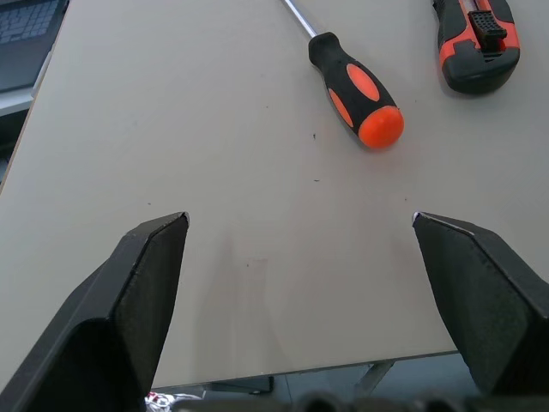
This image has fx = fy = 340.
Is the distance from the camera to the spot at pixel column 322, row 150 greater than the distance to the spot at pixel column 361, row 299?
(A) Yes
(B) No
A
For this image, is the spot at pixel column 481, row 111 less than 300 millimetres away from the camera?
(A) No
(B) Yes
B
Quick one: depth of the spot at pixel column 327, row 143?
(A) 173 millimetres
(B) 272 millimetres
A
At what distance from the camera does the spot at pixel column 229, row 238 appear?
(A) 157 millimetres
(B) 74 millimetres
(C) 35 millimetres
(D) 332 millimetres
A
Could you work out the distance between the spot at pixel column 361, row 299 and the spot at pixel column 347, row 93?
(A) 194 millimetres
(B) 100 millimetres
B
Say the depth of the spot at pixel column 226, row 15.
(A) 490 millimetres
(B) 121 millimetres
(C) 243 millimetres
C
Checking: how far is the spot at pixel column 347, row 93 from my camera right now?
(A) 254 millimetres
(B) 385 millimetres
(C) 582 millimetres
(D) 168 millimetres
D
